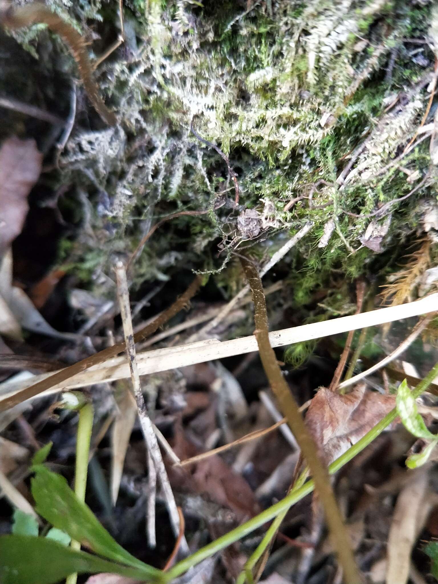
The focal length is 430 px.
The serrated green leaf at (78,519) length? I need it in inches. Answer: 1.4 in
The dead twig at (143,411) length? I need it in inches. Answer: 3.1 in
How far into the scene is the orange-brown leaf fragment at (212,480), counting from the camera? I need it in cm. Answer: 12.7 cm
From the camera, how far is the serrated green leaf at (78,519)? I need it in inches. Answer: 3.8 in
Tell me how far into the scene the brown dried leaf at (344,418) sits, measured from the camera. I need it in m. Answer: 0.113 m
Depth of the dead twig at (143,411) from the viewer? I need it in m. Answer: 0.113 m
